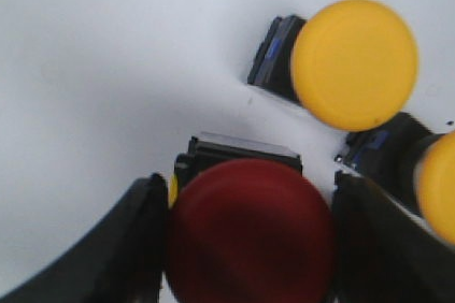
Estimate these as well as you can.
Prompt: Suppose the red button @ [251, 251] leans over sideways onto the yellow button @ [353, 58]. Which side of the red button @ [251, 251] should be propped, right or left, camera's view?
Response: right

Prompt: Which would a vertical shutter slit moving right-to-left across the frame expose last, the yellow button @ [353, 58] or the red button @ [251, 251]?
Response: the red button

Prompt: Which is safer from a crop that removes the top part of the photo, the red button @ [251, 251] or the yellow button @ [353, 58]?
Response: the red button

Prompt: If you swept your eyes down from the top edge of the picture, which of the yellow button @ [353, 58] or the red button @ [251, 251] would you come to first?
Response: the yellow button

